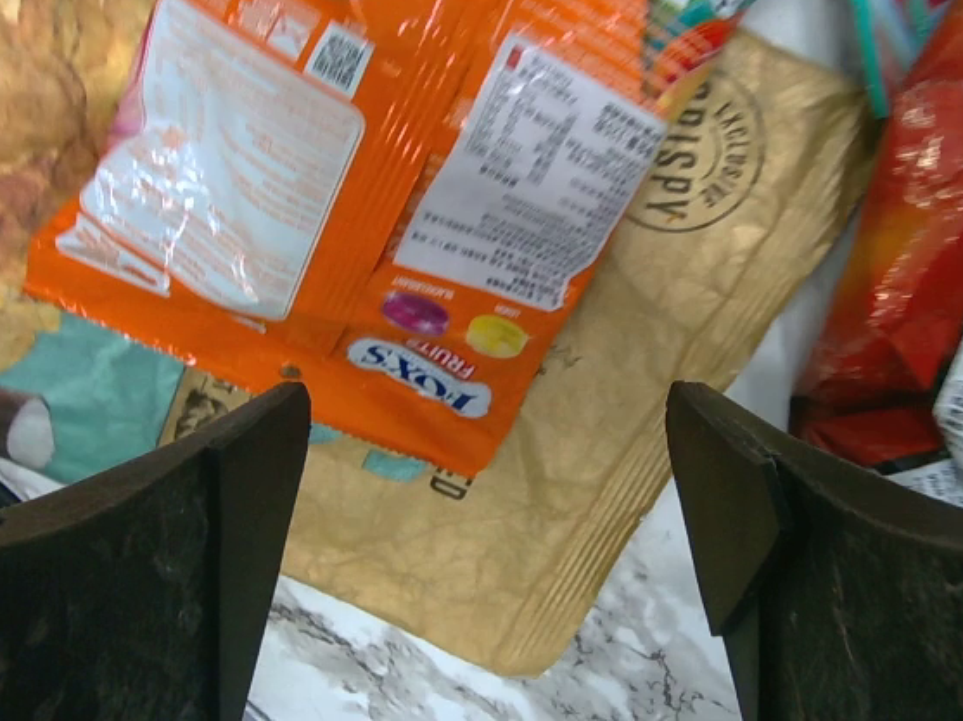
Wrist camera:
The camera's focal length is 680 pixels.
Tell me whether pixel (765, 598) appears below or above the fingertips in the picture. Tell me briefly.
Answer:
In the picture, pixel (765, 598) is below the fingertips.
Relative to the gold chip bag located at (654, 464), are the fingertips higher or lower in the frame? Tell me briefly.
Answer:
In the frame, the fingertips appear higher than the gold chip bag located at (654, 464).
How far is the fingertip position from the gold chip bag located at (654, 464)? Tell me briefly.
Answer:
About 8.7 cm straight-line.
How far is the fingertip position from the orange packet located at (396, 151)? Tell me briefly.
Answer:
About 5.7 cm straight-line.
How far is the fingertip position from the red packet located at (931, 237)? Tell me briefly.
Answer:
About 10.4 cm straight-line.
